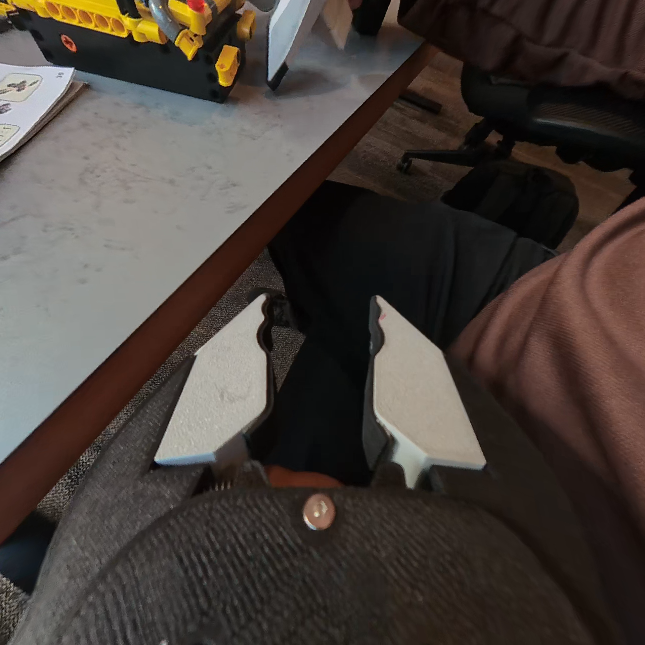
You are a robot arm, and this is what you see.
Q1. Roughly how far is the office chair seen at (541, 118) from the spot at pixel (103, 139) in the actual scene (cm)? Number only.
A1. 32.8

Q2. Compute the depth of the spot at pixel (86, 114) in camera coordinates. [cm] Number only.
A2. 14.8

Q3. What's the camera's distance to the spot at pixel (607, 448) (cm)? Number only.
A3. 9.8

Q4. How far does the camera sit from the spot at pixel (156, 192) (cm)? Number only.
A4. 13.2

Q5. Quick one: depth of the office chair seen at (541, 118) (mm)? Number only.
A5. 235

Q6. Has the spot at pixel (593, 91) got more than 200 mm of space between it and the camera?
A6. Yes

